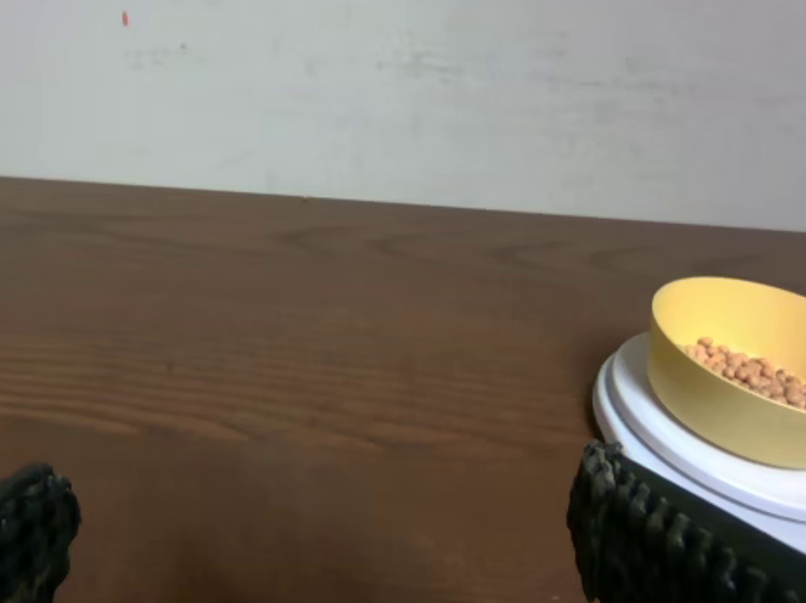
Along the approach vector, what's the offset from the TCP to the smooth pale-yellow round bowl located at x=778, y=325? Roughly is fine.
0.22 meters

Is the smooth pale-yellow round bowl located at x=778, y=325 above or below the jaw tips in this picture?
Above

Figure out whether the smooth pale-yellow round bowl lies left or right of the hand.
Right

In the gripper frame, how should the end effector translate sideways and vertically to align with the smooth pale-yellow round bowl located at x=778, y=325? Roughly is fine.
0.27 meters to the right; 0.09 meters down

